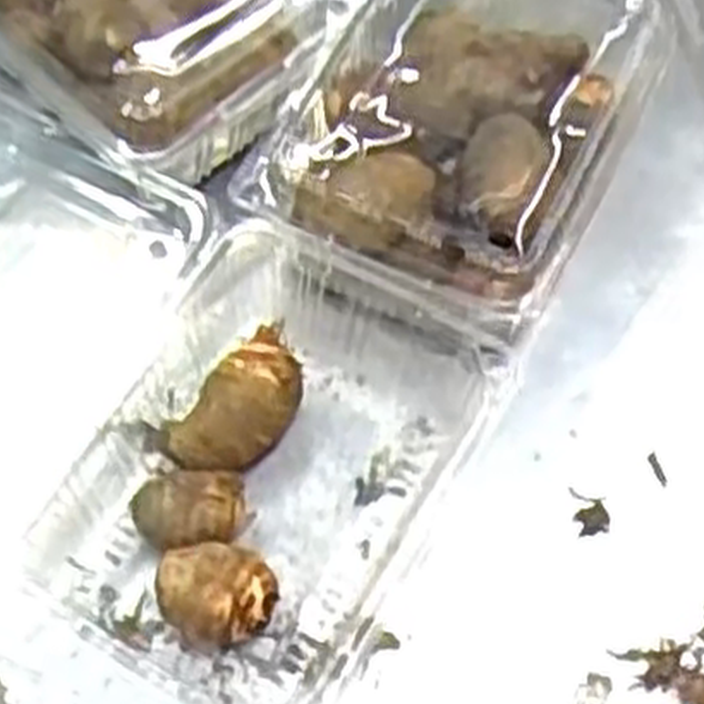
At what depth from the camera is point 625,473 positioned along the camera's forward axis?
498 mm

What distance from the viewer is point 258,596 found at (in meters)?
0.439

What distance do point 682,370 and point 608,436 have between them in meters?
0.050

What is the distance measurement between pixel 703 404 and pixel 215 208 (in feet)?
0.706

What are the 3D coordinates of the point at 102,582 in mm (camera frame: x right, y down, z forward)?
(-96, 89, 472)

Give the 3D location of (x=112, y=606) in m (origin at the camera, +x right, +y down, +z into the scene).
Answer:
(-0.091, 0.097, 0.466)

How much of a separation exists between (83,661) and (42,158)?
21.5cm

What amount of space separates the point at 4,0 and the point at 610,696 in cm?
38.9

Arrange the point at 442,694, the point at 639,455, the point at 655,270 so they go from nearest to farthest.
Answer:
the point at 442,694, the point at 639,455, the point at 655,270

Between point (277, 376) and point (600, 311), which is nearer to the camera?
point (277, 376)

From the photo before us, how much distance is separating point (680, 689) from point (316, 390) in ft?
0.591

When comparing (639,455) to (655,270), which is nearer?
(639,455)

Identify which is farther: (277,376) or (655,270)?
(655,270)

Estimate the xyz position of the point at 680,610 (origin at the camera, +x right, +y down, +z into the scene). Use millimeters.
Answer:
(123, 97, 472)

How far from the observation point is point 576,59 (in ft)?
1.802

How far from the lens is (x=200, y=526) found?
1.504 feet

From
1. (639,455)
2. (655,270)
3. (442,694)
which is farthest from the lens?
(655,270)

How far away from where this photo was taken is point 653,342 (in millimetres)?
541

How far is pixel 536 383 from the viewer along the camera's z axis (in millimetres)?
520

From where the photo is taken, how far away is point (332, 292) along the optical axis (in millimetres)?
509

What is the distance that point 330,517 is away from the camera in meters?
0.488

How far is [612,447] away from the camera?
0.504 meters

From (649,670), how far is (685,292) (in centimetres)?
17.4
